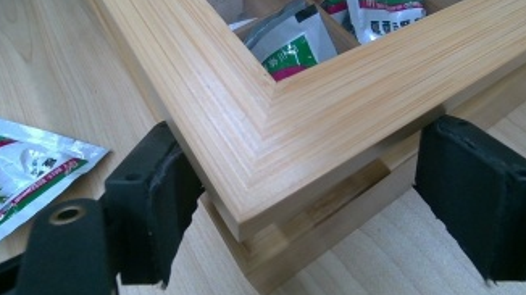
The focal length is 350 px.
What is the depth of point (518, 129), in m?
0.199
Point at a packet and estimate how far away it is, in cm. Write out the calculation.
Position in the image: (23, 162)
Opposite edges: (6, 234), (35, 128)
Size in the image = √((35 − 6)² + (234 − 128)²) = 110 px
True size ≈ 6.0 cm
Depth = focal length × true size / size in the image = 350 × 6.0 / 110 = 19.1 cm
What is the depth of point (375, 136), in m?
0.073
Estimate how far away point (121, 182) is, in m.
0.064
